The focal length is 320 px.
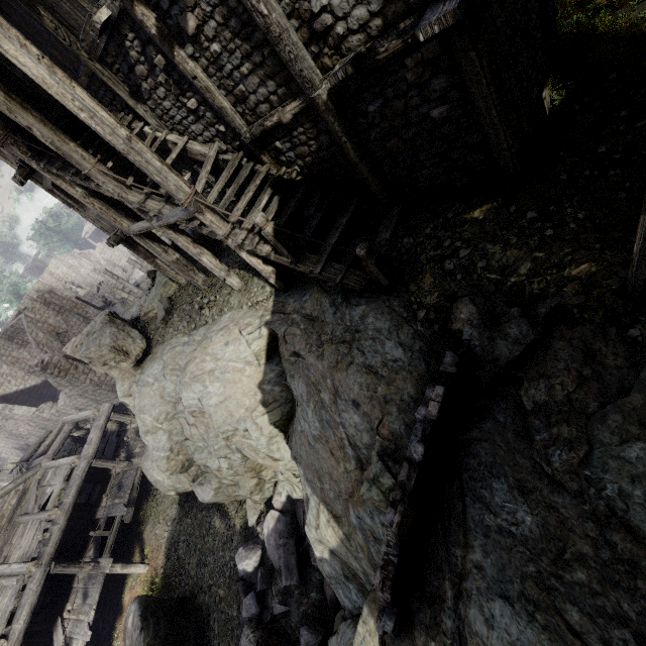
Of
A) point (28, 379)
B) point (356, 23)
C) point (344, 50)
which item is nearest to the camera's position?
point (356, 23)

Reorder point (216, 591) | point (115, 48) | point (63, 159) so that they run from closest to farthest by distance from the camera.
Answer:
point (115, 48) < point (63, 159) < point (216, 591)

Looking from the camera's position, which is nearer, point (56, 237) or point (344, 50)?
point (344, 50)

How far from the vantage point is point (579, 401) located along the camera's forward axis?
3789 millimetres

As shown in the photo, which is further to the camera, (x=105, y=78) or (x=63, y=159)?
(x=63, y=159)

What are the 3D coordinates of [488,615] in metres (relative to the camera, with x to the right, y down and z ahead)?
(1.73, 3.07, 3.39)

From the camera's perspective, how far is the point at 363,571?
550 cm

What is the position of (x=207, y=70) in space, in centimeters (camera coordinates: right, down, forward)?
(-228, -498, 636)

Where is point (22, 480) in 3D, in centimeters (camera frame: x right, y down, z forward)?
(-1411, 742, 1518)

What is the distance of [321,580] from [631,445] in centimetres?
868

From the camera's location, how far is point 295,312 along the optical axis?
820 centimetres

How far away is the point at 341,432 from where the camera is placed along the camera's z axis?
19.7 feet

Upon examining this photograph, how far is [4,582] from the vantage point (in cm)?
1271

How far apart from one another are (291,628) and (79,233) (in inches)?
2896

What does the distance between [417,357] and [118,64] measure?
9.00 metres

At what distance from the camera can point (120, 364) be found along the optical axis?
1221 cm

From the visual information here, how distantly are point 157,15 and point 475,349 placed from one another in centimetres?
794

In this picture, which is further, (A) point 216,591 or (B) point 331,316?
(A) point 216,591

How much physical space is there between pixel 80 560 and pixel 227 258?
14563mm

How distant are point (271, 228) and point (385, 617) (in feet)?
20.2

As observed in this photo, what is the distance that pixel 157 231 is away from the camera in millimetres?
27562

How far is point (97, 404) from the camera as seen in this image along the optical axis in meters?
24.9

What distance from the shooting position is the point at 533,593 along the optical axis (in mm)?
3260
